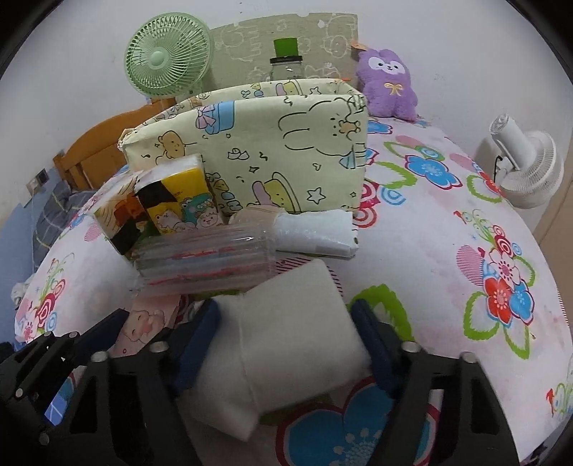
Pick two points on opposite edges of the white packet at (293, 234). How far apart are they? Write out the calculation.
Actual size ≈ 2.8 cm
Opposite edges: (292, 252), (296, 214)
Size in pixels = sqrt((296 - 292)^2 + (252 - 214)^2) = 38 px
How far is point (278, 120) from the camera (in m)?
0.121
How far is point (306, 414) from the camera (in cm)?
8.5
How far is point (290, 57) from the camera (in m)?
0.337
